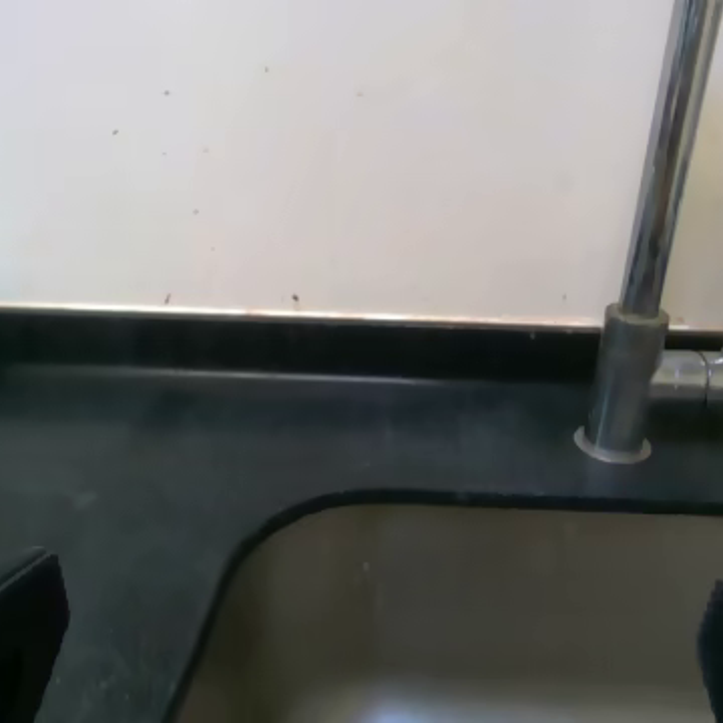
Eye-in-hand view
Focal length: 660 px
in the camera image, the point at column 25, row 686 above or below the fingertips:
below
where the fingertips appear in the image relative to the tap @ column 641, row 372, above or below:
below
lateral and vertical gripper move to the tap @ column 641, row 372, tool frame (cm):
14.8 to the right; 11.1 down
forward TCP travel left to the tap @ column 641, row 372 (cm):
27.5
